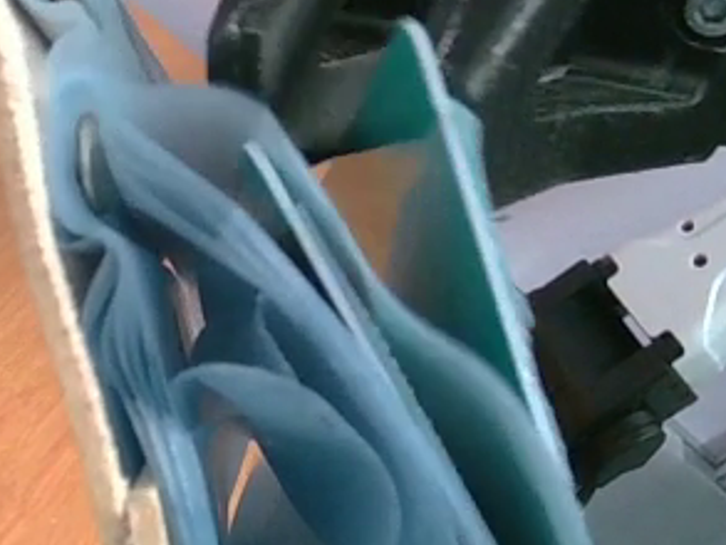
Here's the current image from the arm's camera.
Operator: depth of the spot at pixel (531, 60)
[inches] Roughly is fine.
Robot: 3 inches
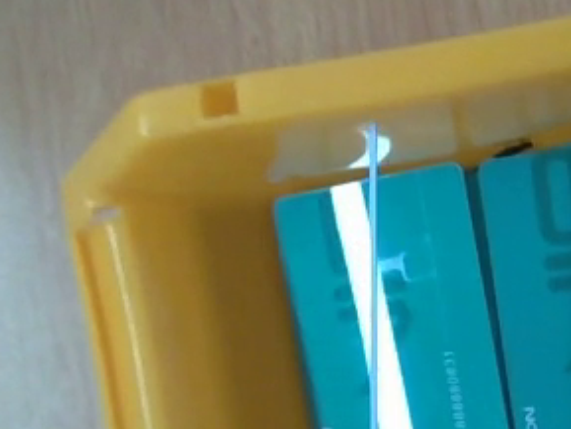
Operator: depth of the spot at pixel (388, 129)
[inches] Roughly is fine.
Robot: 6 inches
